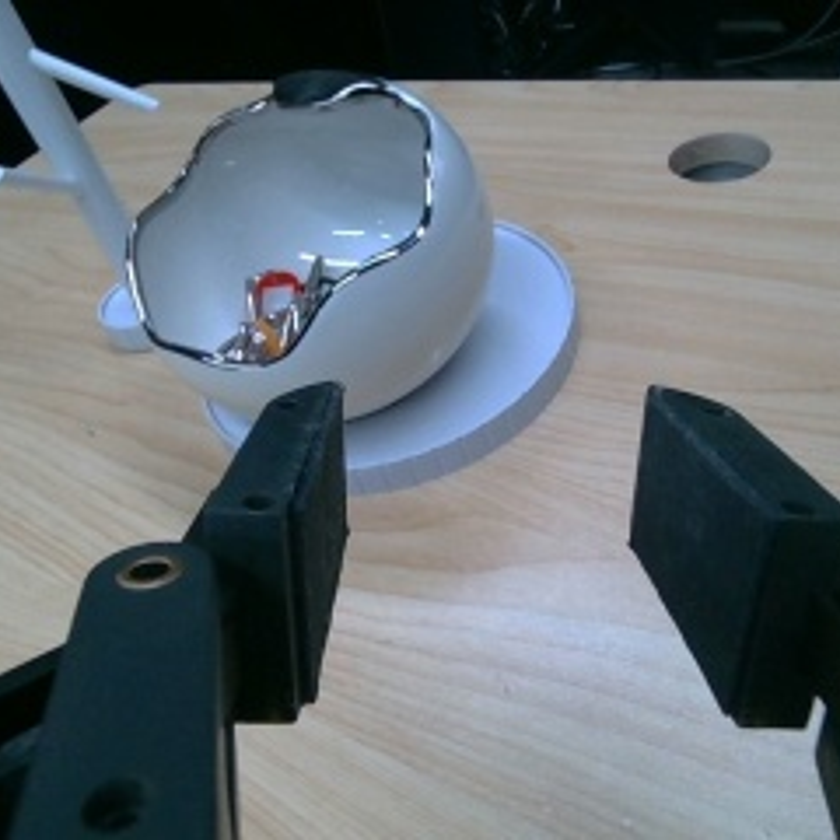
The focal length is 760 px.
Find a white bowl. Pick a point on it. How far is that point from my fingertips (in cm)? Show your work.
Where the fingertips would meet: pixel (489, 464), depth ≈ 11.2 cm
White bowl: pixel (323, 190), depth ≈ 32.4 cm
Ahead = object depth - fingertip depth = 32.4 - 11.2 = 21.2 cm
Right of the fingertips ≈ -5.4 cm
Down from the fingertips ≈ -10.4 cm
Distance = √(ahead² + right² + down²) = √(21.2² + (-5.4)² + (-10.4)²) = 24.2 cm
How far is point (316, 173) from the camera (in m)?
0.320
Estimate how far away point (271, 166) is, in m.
0.316
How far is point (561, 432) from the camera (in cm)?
28.6
